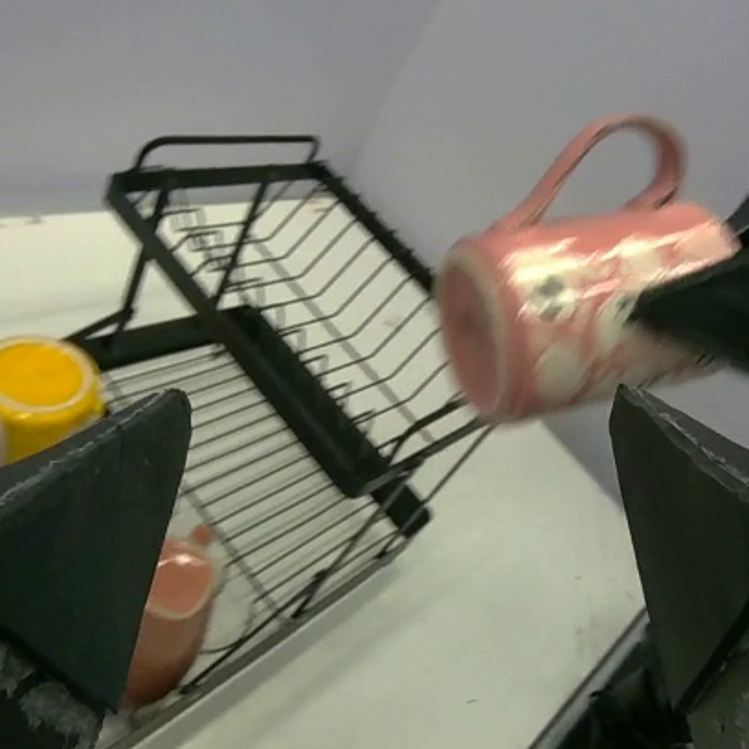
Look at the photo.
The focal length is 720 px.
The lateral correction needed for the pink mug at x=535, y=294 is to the right.
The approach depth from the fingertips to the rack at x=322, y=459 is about 5 in.
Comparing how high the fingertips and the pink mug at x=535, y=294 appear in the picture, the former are lower.
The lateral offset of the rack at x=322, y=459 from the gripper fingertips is 2 in to the left.
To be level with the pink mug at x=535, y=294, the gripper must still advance 4 in.
